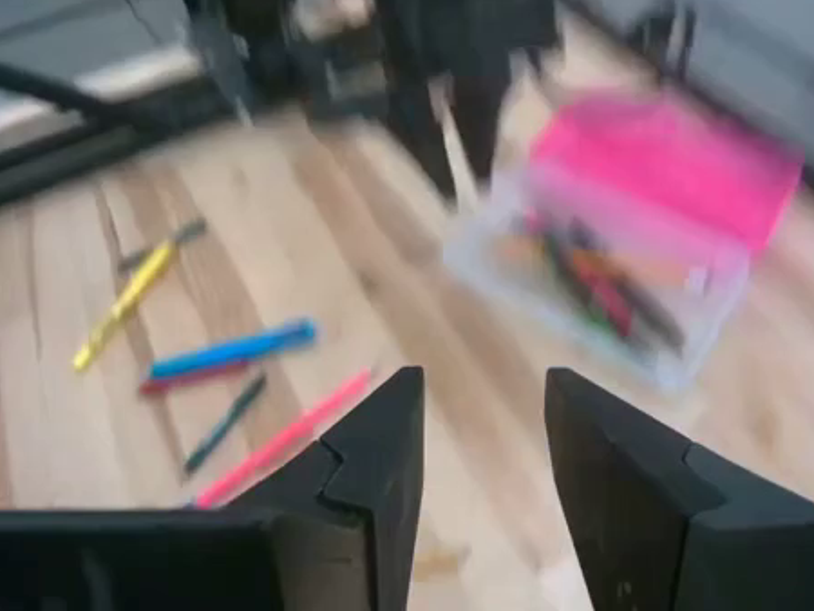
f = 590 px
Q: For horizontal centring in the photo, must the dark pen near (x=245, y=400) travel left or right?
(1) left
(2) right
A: (2) right
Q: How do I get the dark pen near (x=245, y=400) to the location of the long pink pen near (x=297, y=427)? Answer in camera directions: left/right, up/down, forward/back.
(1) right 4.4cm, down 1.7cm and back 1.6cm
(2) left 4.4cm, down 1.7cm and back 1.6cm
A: (1) right 4.4cm, down 1.7cm and back 1.6cm
